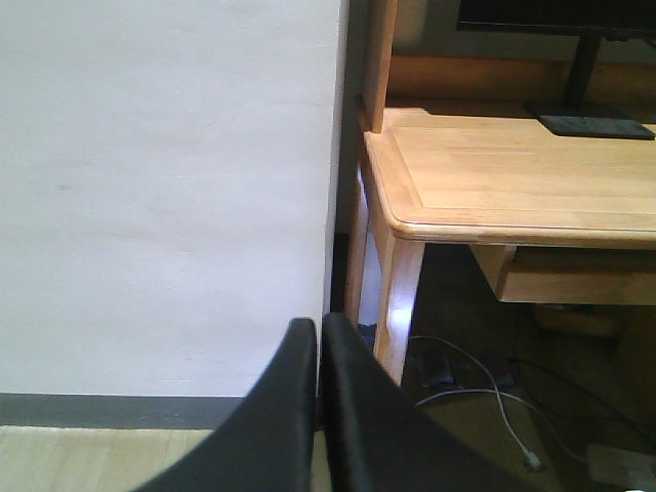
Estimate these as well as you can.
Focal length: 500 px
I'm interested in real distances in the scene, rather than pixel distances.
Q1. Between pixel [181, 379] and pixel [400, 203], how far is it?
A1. The direct distance between pixel [400, 203] and pixel [181, 379] works out to 62.6 cm.

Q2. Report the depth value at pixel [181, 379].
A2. In camera coordinates, pixel [181, 379] has a depth of 100.3 cm.

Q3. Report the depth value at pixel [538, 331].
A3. Measured from the camera, pixel [538, 331] is 151.3 cm away.

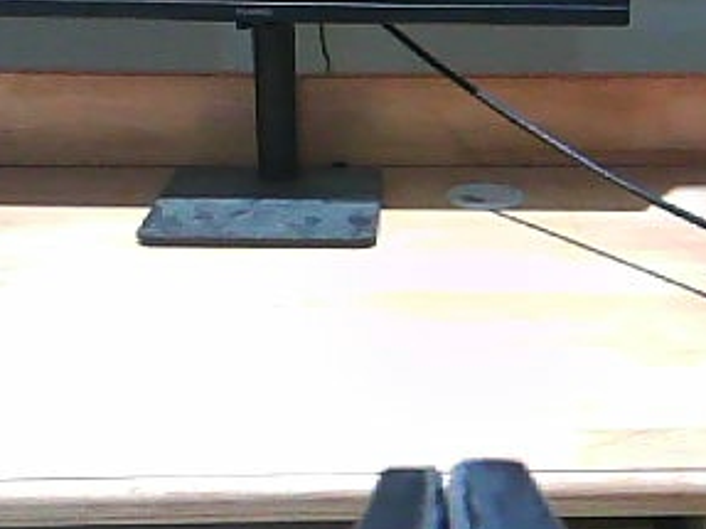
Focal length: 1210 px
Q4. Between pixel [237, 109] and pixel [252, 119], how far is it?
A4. The direct distance between pixel [252, 119] and pixel [237, 109] works out to 1.5 cm.

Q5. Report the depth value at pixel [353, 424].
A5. In camera coordinates, pixel [353, 424] has a depth of 63.7 cm.

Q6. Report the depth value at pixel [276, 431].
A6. Measured from the camera, pixel [276, 431] is 63.1 cm away.

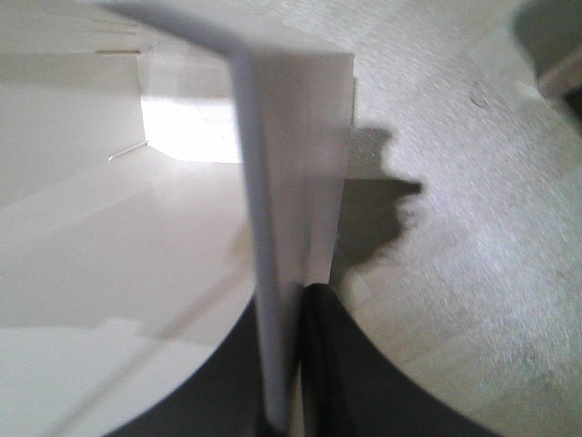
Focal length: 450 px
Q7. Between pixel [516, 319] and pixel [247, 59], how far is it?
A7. The direct distance between pixel [247, 59] and pixel [516, 319] works out to 76.8 cm.

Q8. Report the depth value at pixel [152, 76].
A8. In camera coordinates, pixel [152, 76] has a depth of 63.3 cm.

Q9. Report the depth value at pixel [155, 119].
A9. Measured from the camera, pixel [155, 119] is 66.9 cm away.

